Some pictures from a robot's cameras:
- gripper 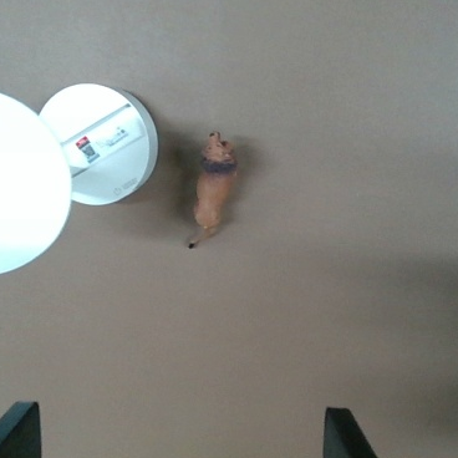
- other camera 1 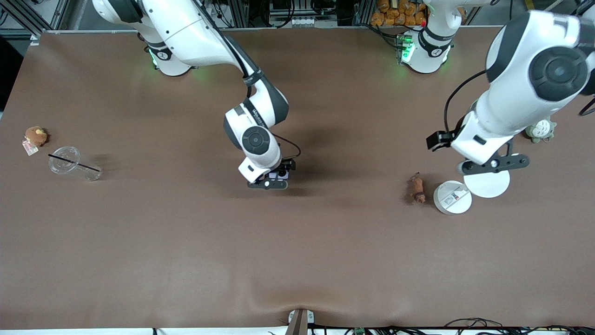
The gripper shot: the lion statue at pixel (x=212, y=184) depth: 44.2 centimetres
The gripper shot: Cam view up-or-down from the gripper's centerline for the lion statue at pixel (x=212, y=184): Up
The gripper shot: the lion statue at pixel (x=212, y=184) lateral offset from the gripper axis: Right by 0.9 centimetres
